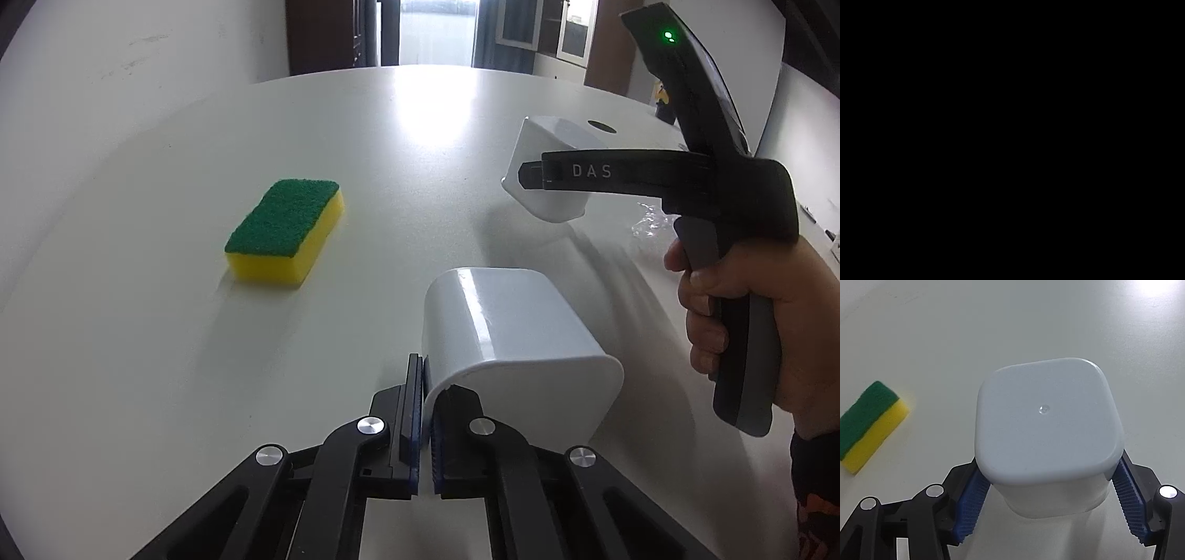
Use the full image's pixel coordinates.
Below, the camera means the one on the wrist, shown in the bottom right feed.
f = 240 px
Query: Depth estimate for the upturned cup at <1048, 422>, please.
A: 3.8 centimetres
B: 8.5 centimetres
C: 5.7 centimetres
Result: B
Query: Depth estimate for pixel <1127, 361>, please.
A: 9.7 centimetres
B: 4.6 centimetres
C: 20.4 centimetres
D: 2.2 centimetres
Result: C
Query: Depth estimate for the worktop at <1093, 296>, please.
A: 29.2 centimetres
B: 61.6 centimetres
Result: A
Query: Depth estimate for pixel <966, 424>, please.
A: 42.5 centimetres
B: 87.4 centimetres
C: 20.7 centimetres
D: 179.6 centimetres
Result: C
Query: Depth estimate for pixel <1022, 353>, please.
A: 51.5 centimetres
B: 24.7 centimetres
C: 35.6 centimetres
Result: B
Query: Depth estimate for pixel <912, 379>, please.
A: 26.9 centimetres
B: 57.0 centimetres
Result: A
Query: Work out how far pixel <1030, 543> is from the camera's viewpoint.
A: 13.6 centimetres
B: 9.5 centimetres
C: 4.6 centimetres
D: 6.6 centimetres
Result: A
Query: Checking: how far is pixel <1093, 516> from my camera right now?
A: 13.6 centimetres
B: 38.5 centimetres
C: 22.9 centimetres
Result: A
